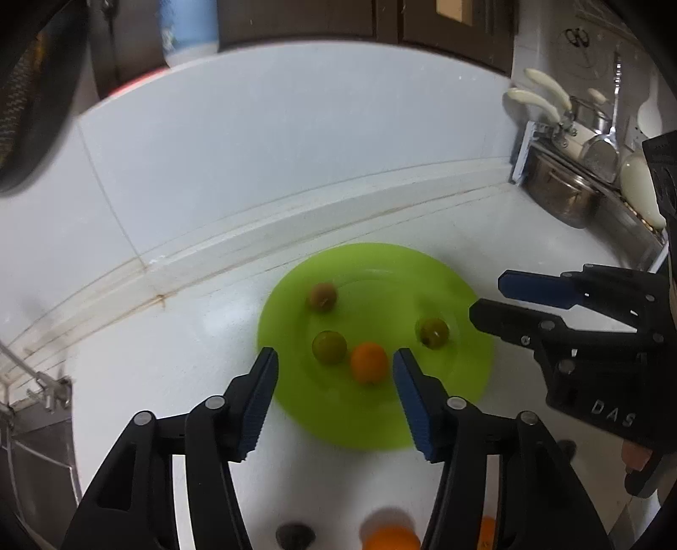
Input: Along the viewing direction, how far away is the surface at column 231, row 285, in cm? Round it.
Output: The camera is 29 cm from the surface at column 231, row 285.
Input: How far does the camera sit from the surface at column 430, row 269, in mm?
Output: About 272 mm.
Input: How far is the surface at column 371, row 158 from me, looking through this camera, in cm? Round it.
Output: About 31 cm.
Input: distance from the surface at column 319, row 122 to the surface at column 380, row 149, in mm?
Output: Looks like 99 mm.
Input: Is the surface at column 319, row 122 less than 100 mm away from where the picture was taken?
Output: No.
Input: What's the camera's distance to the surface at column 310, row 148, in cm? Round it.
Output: Its depth is about 27 cm.
